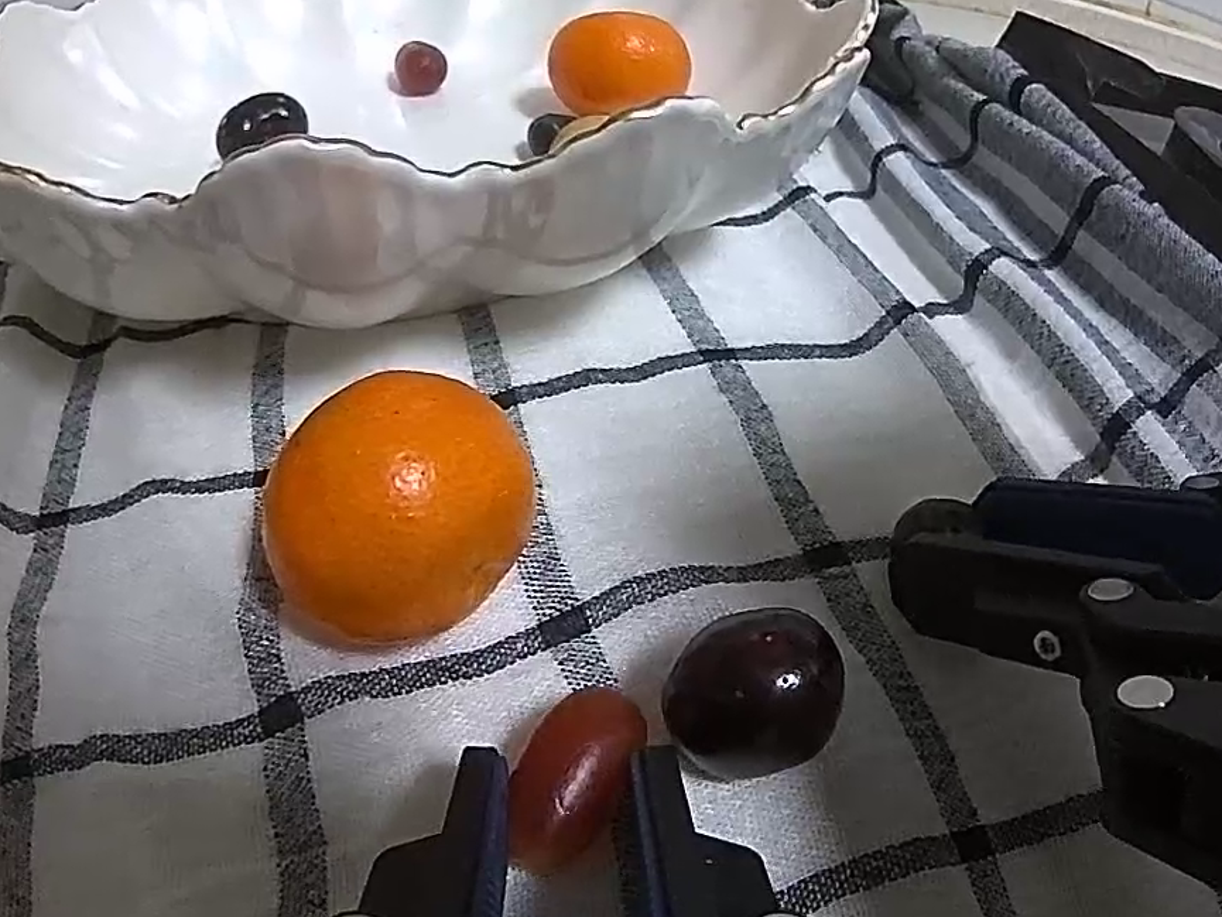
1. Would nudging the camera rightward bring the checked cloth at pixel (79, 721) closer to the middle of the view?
no
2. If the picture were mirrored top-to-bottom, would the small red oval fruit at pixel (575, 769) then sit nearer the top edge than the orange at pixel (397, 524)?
yes
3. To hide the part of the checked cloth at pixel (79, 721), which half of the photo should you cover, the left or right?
left
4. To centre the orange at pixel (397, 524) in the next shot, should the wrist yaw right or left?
left
